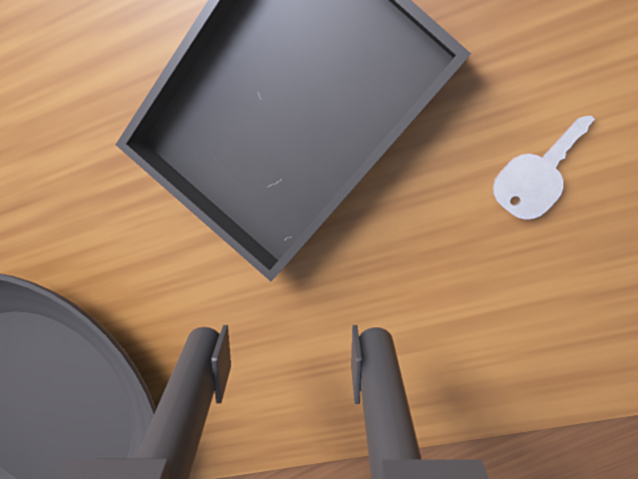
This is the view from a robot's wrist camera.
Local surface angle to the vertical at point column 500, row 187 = 89 deg
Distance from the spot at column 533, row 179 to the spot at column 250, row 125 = 11.7 cm
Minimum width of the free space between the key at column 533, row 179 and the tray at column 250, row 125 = 3.9 cm
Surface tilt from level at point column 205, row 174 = 0 deg
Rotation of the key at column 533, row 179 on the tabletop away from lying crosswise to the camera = 53 deg
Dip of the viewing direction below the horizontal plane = 71 deg
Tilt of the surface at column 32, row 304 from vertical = 66 deg
